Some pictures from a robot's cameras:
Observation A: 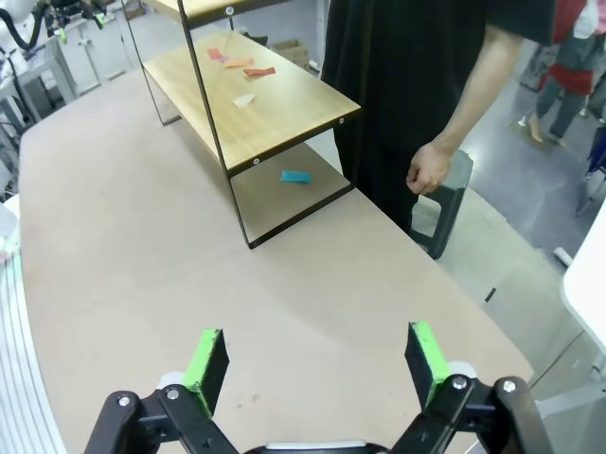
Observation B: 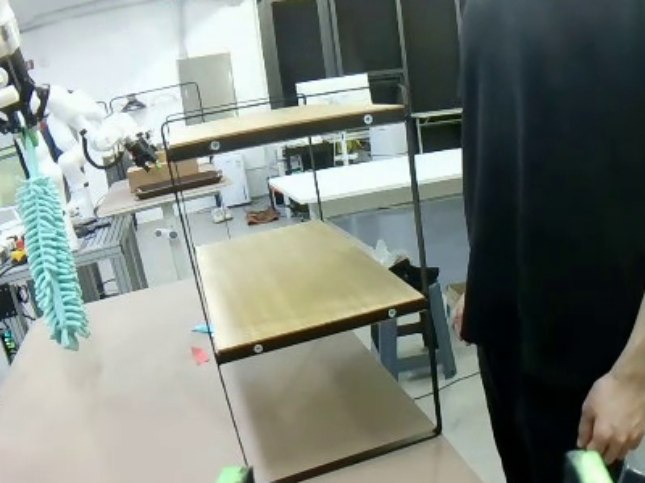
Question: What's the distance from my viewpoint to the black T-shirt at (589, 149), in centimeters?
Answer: 57 centimeters

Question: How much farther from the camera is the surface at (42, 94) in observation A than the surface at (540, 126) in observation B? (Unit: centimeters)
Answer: 128 centimeters

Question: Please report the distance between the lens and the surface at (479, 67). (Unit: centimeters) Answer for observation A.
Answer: 49 centimeters

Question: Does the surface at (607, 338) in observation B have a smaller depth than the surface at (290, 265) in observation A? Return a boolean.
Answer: false

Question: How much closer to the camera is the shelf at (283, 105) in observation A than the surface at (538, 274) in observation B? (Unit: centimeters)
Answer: 23 centimeters

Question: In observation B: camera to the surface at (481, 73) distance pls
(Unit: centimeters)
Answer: 71 centimeters

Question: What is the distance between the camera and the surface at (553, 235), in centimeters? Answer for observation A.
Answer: 148 centimeters

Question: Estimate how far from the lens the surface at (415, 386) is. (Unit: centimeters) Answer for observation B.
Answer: 228 centimeters

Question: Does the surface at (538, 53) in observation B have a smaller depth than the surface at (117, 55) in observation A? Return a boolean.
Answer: true

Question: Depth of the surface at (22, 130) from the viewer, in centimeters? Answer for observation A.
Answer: 170 centimeters

